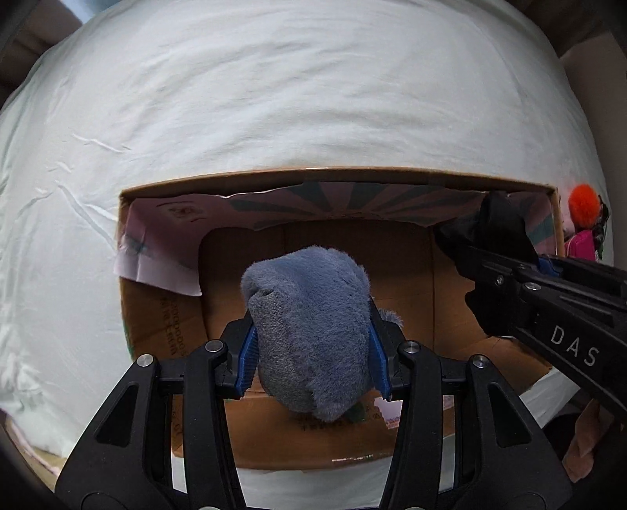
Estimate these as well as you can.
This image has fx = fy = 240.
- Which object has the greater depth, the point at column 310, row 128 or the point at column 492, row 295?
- That's the point at column 310, row 128.
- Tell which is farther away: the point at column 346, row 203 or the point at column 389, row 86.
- My answer is the point at column 389, row 86.
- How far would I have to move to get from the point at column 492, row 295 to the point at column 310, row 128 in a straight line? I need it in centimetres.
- approx 19.5 cm
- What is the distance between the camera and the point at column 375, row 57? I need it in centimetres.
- Roughly 21.2 cm from the viewpoint.
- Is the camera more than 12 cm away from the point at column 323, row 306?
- no
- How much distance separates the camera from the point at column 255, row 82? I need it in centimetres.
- It's roughly 20.3 cm from the lens.
